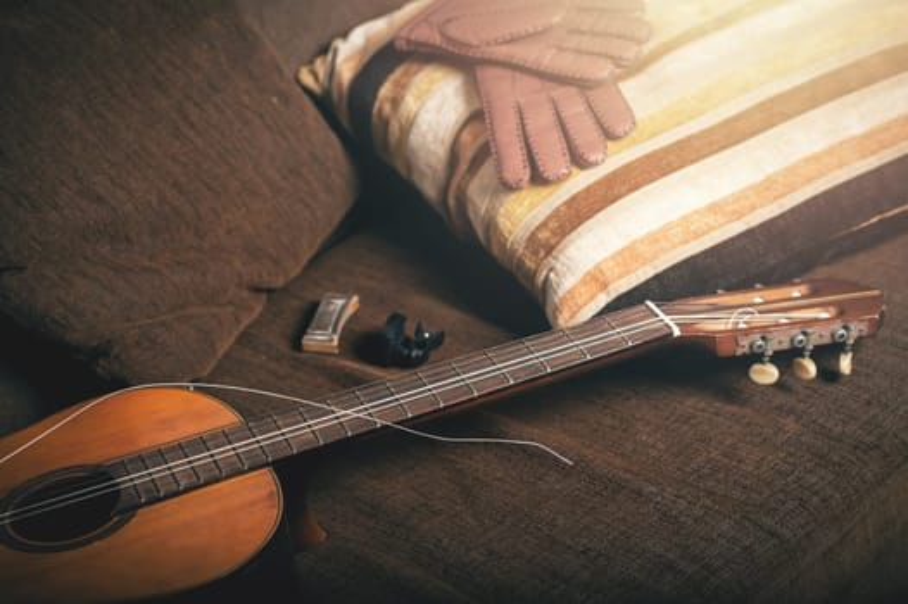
Could you tell me the width of the guitar headstock?
7.1 cm
How long is it, the guitar neck?
41.5 cm
For a 2 cm opening, is the small black object narrow enough? Reply YES or NO.
NO
Estimate how far from the lens the leather glove at x=548, y=123 is.
108.7 cm
